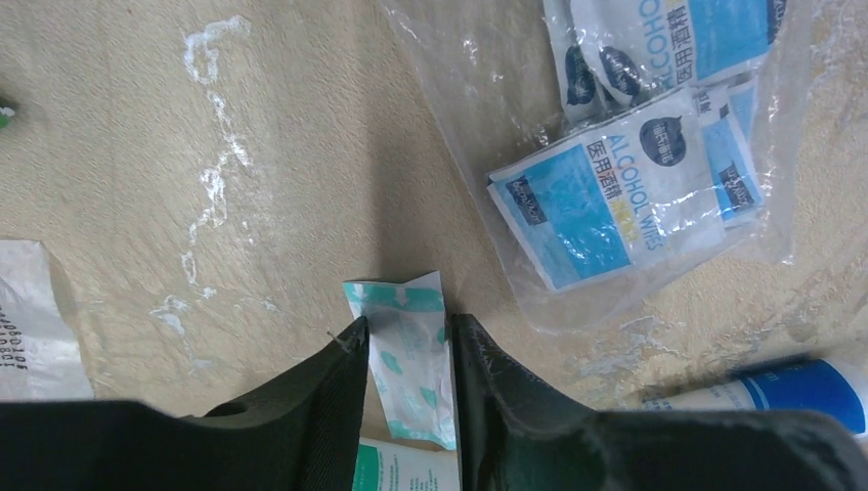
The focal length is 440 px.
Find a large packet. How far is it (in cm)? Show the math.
Position in the image: (661, 45)
Edge pixels: (582, 52), (768, 52)
Span in pixels = 768 - 582 = 186 px
Actual span ≈ 4.1 cm
Distance = focal length * actual span / span in pixels = 440 * 4.1 / 186 = 9.7 cm
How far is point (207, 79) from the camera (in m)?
0.10
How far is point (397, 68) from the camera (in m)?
0.10
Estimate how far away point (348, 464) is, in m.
0.11
